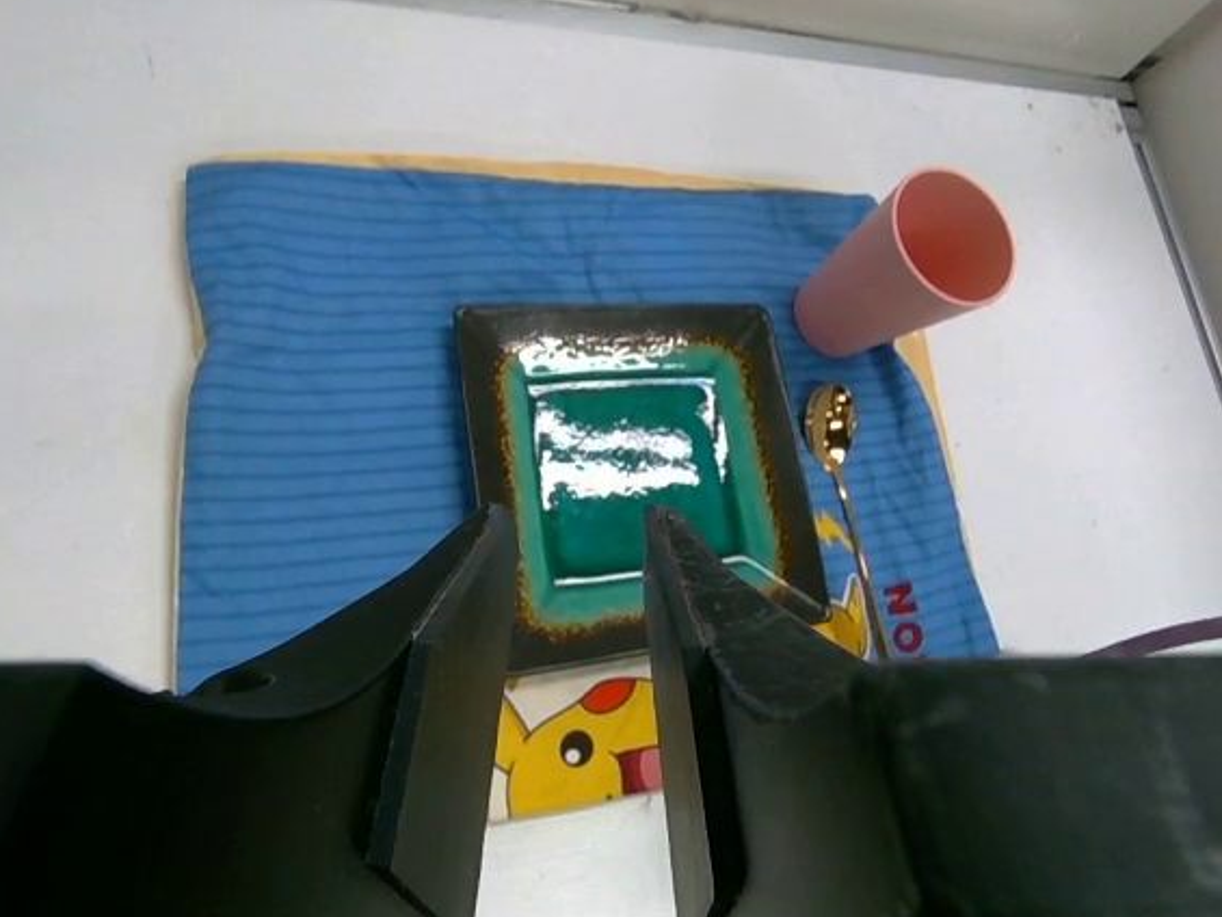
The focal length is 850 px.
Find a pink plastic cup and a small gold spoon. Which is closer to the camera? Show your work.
Pink plastic cup: at (892, 295), depth ~ 48.7 cm
Small gold spoon: at (829, 420), depth ~ 55.4 cm
Compare the depths: 48.7 < 55.4
Closer to the camera: pink plastic cup
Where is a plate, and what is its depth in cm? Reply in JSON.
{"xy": [608, 414], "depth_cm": 50.8}
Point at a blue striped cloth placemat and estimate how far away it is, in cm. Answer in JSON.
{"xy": [325, 459], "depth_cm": 45.2}
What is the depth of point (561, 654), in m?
0.452
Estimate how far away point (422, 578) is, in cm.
10.6
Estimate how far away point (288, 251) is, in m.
0.470
